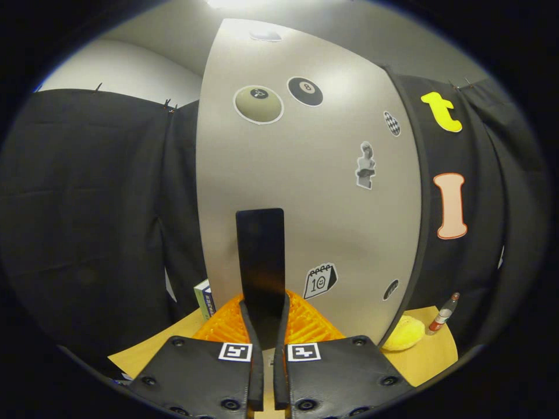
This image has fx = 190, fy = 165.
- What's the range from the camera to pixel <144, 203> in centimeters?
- 75.4 centimetres.
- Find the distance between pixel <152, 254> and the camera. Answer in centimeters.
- 76.4 centimetres.
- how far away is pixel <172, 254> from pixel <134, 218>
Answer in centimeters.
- 27.8 centimetres.
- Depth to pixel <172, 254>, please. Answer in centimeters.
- 81.5 centimetres.
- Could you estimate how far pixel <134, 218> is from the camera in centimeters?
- 70.9 centimetres.
